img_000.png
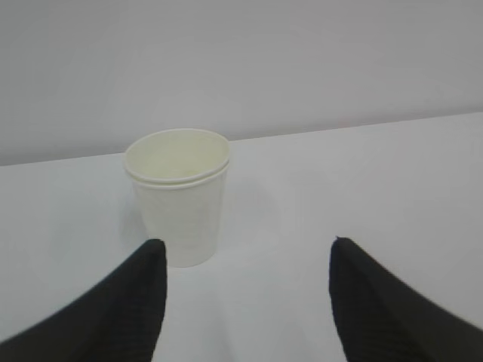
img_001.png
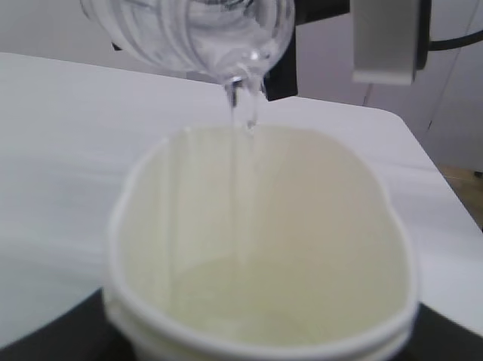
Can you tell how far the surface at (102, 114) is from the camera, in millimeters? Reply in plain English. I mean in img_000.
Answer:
About 427 millimetres.
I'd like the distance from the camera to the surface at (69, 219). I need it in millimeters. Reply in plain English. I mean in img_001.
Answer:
244 millimetres from the camera.
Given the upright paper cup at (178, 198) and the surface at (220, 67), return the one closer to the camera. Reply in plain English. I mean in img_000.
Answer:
The upright paper cup at (178, 198) is nearer.
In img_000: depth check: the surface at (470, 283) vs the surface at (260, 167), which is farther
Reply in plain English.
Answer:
The surface at (260, 167), it's more distant.
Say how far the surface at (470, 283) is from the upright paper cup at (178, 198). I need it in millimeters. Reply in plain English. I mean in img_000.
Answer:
I get 231 millimetres.
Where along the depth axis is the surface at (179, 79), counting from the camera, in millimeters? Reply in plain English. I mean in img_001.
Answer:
526 millimetres, roughly.
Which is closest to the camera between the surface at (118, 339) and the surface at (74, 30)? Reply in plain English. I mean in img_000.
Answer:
The surface at (118, 339) is closest.
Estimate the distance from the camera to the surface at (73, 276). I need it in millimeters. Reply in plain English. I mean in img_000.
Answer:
It's 280 millimetres away.
